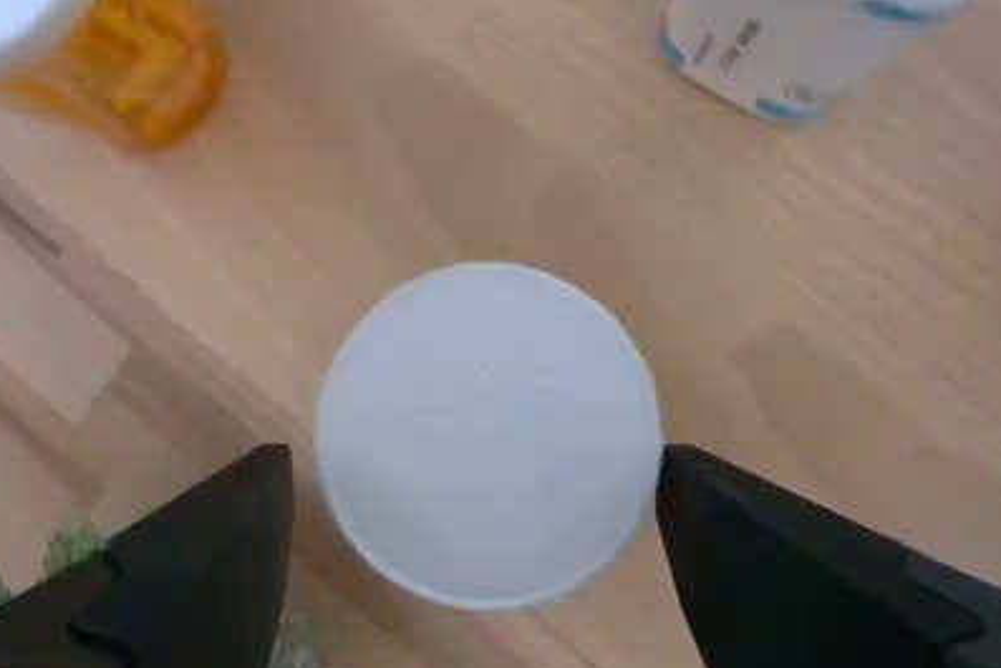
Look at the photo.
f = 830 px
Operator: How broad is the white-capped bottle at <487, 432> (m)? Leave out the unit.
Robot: 0.044
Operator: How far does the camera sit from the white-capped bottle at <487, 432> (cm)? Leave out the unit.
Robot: 10.4
